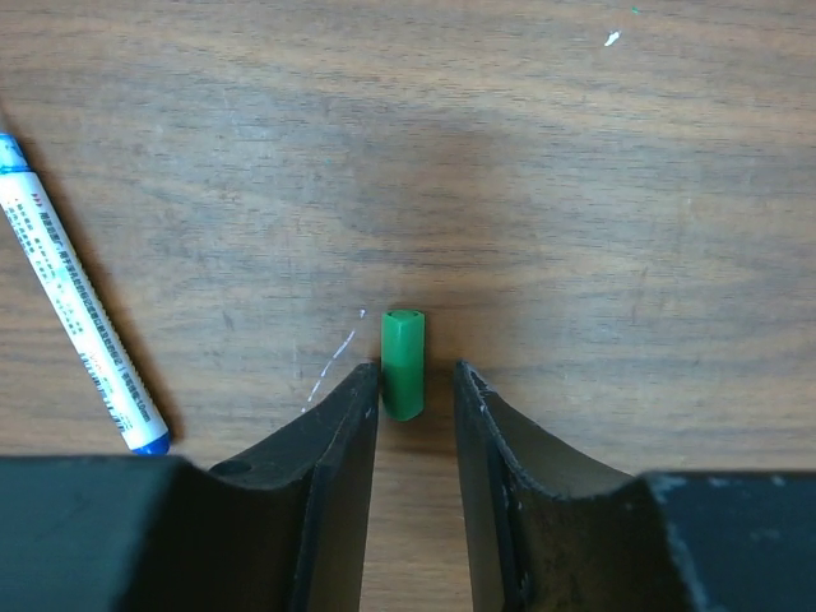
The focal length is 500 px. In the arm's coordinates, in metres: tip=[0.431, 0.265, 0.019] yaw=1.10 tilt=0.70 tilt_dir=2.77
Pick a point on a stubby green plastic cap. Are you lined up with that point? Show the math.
Stubby green plastic cap: pixel (403, 325)
Spot straight below the gripper: (413, 374)
Gap right in the picture ≈ -0.001 m
Gap up in the picture ≈ 0.016 m
Picture right, in the arm's axes = (cos(yaw), sin(yaw)) = (cos(1.10), sin(1.10)) = (0.454, 0.891)
Picture up, in the arm's axes = (-sin(yaw), cos(yaw)) = (-0.891, 0.454)
Move = gap right × picture right + gap up × picture up = -0.001 × (0.454, 0.891) + 0.016 × (-0.891, 0.454) = (-0.015, 0.006) m
Target = tip + move = (0.431, 0.265) + (-0.015, 0.006) = (0.416, 0.271) m
Distance to move = √((-0.015)² + 0.006²) = 0.016 m
Lined up (within 0.02 m)? 0.016 < 0.02, so yes
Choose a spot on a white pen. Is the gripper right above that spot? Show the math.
White pen: pixel (23, 200)
Spot straight below the gripper: (413, 374)
Gap right in the picture ≈ -0.109 m
Gap up in the picture ≈ 0.050 m
Picture right, in the arm's axes = (cos(yaw), sin(yaw)) = (cos(1.10), sin(1.10)) = (0.454, 0.891)
Picture up, in the arm's axes = (-sin(yaw), cos(yaw)) = (-0.891, 0.454)
Move = gap right × picture right + gap up × picture up = -0.109 × (0.454, 0.891) + 0.050 × (-0.891, 0.454) = (-0.094, -0.074) m
Target = tip + move = (0.431, 0.265) + (-0.094, -0.074) = (0.337, 0.191) m
Distance to move = √((-0.094)² + (-0.074)²) = 0.120 m
Lined up (within 0.02 m)? 0.120 ≥ 0.02, so no
